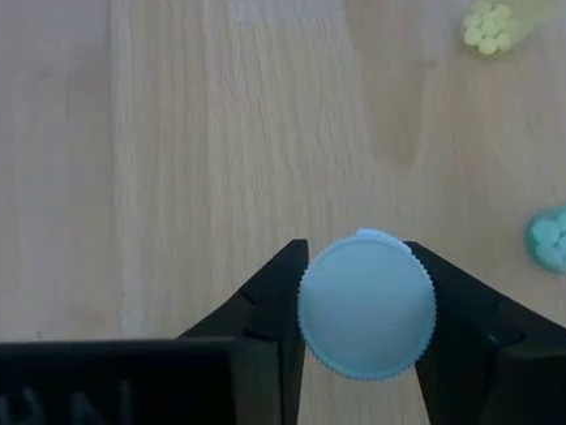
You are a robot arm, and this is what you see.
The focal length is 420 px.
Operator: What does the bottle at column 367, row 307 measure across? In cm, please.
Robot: 3 cm
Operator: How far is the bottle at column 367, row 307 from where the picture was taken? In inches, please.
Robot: 3 in
